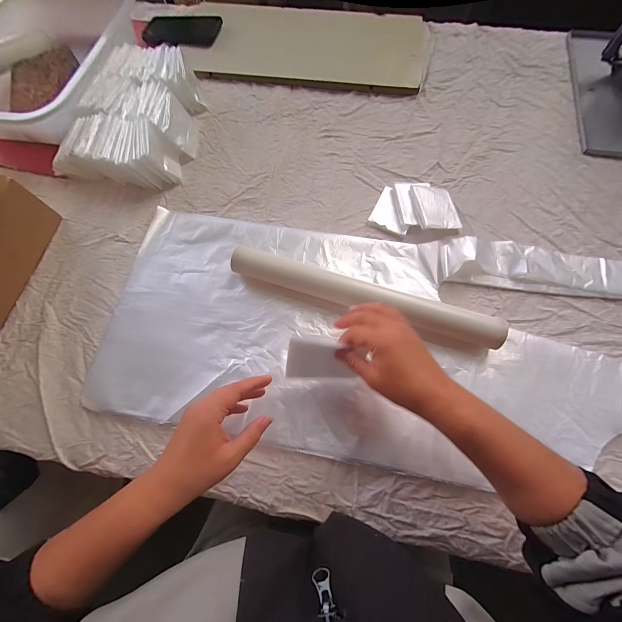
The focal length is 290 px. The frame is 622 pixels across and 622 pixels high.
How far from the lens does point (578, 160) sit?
48.6 cm

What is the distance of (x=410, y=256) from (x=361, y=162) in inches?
7.93

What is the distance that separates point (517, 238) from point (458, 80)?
0.36 metres

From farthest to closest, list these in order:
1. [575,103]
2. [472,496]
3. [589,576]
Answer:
[575,103], [472,496], [589,576]

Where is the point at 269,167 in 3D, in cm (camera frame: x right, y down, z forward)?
(-7.2, -24.8, 50.2)

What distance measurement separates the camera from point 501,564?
0.995ft

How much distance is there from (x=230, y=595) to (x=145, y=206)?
0.51 meters

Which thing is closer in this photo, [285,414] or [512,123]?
[285,414]

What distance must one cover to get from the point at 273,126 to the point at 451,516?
65.2 centimetres

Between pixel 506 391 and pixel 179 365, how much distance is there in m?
0.41

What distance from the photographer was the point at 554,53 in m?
0.58

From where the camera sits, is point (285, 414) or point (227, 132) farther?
point (227, 132)

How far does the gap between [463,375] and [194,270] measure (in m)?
0.40

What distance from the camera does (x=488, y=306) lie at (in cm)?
40.3

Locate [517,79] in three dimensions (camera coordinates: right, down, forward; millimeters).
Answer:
(398, -446, 561)

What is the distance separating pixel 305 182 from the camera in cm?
49.0

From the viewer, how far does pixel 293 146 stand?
517mm

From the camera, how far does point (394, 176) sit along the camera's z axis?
491 millimetres

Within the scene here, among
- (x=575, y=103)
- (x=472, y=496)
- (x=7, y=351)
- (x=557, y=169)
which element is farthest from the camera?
(x=575, y=103)

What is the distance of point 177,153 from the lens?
19.56 inches

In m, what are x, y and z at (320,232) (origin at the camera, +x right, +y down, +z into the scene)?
(0.015, -0.121, 0.445)

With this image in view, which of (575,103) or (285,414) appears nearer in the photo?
(285,414)

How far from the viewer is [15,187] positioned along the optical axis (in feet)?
1.32
